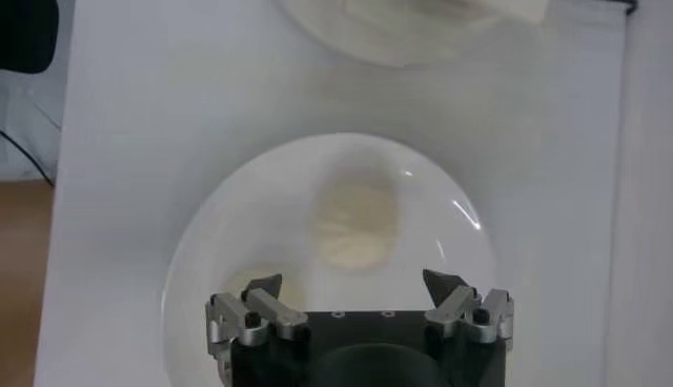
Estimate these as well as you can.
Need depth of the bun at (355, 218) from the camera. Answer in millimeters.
329 mm
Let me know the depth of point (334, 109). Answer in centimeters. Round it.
33 cm
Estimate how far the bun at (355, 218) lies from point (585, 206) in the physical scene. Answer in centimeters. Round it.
29 cm
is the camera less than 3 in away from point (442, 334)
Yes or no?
No
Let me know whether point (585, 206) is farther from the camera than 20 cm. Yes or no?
Yes
